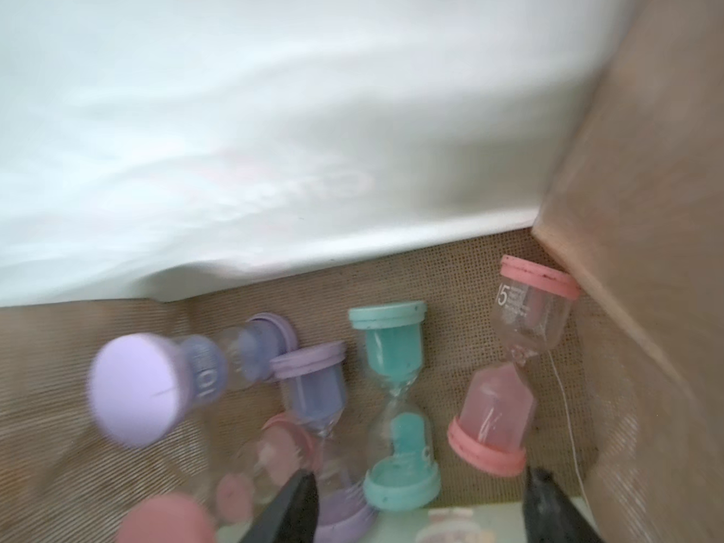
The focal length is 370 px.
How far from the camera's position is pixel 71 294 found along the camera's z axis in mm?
182

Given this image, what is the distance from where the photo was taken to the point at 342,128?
0.243 feet

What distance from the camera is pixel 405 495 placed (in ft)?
0.596

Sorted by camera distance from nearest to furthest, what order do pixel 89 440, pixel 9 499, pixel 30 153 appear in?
pixel 30 153, pixel 9 499, pixel 89 440

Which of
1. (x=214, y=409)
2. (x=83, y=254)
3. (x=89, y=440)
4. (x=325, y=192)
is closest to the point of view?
(x=325, y=192)

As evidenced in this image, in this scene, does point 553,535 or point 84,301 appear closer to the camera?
point 553,535

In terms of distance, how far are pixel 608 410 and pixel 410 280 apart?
4.87 inches

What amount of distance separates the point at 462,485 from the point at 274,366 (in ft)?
0.422

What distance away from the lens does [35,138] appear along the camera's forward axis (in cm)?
6.8

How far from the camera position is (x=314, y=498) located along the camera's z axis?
87 millimetres

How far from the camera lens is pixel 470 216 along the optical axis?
16.2 centimetres

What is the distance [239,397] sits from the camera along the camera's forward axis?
0.830 ft

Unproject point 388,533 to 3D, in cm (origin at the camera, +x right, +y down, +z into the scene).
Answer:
(1.6, 13.5, 19.7)

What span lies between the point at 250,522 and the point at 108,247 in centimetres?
13.0

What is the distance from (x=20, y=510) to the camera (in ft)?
0.574

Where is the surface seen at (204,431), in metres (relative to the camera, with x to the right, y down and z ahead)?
(-0.106, 0.103, 0.261)

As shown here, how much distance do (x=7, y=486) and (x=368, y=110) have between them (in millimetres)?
215

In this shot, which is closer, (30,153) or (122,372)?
(30,153)

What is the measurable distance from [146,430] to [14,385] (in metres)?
0.066

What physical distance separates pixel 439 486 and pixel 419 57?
223 millimetres

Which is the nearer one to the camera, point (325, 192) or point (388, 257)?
point (325, 192)

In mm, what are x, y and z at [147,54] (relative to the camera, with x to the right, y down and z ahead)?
(-28, -26, 52)

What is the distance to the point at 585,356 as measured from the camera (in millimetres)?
186
